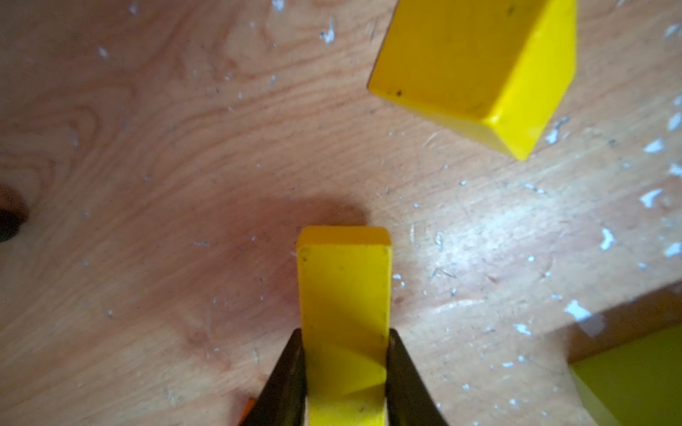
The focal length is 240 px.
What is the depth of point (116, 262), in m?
0.105
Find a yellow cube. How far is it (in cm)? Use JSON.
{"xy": [477, 63], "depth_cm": 5.7}
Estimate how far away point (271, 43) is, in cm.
7.9
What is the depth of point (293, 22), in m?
0.077
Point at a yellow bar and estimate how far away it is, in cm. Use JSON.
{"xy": [351, 327], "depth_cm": 7.8}
